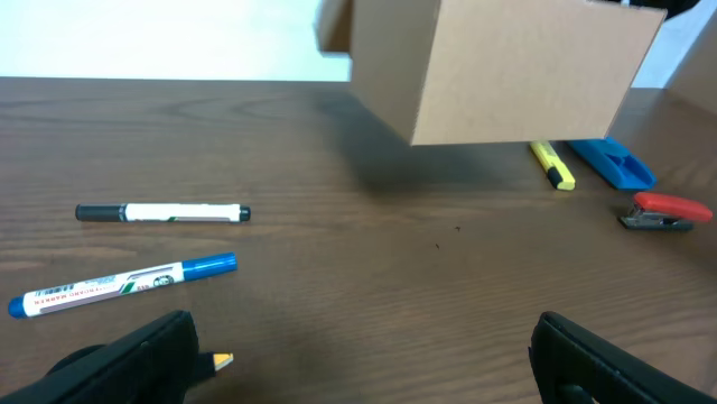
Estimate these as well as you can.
which closer to hand, the black cap seen at [87, 212] or the box seen at [478, 71]:
the box
the blue marker seen at [40, 302] offset left or right of the fingertips:
left: 21 centimeters
the blue marker seen at [40, 302] along-axis offset from the jaw tips:
11 centimeters
gap fingertips the yellow highlighter seen at [561, 178]:
44 centimeters
